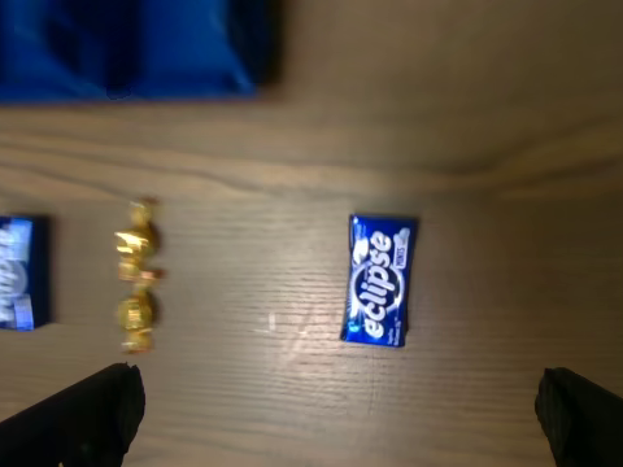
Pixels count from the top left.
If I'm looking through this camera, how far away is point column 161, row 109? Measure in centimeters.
Roughly 29 cm.
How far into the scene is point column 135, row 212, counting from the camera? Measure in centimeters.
I'd estimate 30 cm.
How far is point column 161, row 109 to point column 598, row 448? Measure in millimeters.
Roughly 293 mm.
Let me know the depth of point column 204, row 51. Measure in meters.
About 0.28 m.
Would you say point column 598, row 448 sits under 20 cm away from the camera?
yes
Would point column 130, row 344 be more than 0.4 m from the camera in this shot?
no
